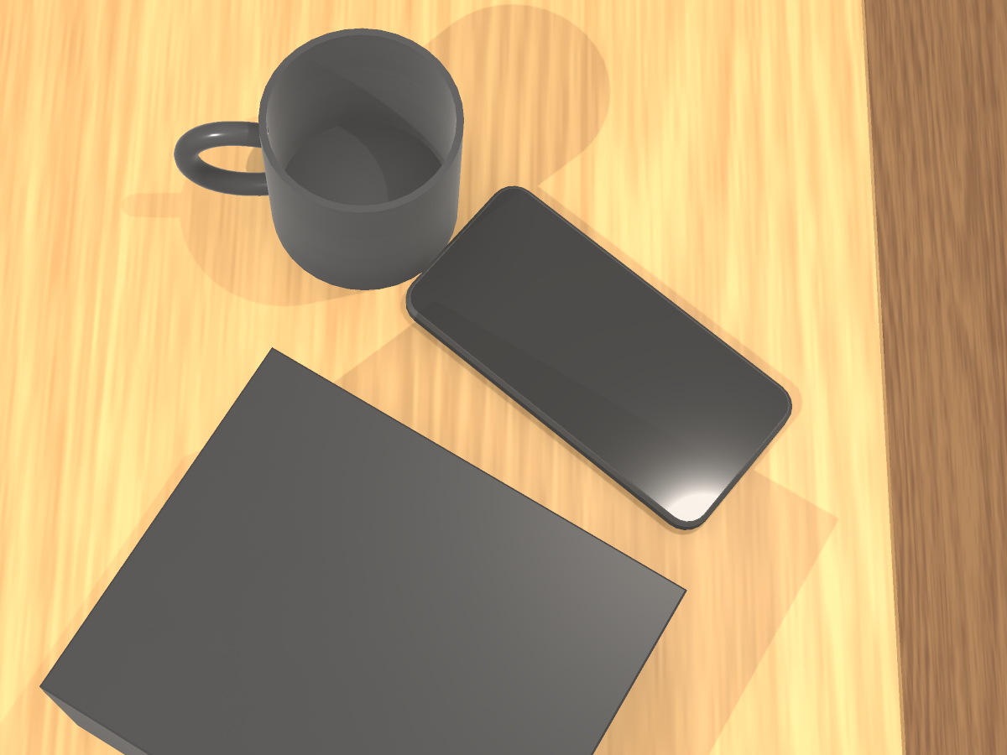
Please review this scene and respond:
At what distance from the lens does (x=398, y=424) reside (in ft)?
2.309

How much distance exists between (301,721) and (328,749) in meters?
0.014

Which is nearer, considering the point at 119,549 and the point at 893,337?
the point at 119,549

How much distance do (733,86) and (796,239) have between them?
7.8cm

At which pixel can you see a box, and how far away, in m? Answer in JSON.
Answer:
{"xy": [356, 601], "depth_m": 0.681}

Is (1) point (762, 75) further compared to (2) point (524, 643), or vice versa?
(1) point (762, 75)

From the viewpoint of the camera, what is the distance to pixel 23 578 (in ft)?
2.510

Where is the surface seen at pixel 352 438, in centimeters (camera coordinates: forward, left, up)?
(70.1, 5.5, -2.2)

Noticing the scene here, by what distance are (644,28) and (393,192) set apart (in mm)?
140

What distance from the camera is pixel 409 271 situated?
808 millimetres

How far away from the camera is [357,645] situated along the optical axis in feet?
2.218

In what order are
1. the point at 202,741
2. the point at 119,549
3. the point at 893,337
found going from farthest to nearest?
the point at 893,337
the point at 119,549
the point at 202,741

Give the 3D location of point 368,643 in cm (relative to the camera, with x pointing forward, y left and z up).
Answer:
(67.6, 4.8, -9.4)

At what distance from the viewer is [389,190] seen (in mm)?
825

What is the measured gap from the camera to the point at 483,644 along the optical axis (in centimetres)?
67.8

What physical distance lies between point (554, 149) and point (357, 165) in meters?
0.087

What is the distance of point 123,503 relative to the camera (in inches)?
30.61

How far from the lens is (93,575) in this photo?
0.767 meters

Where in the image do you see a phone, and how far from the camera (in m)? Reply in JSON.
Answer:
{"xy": [599, 356], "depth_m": 0.800}
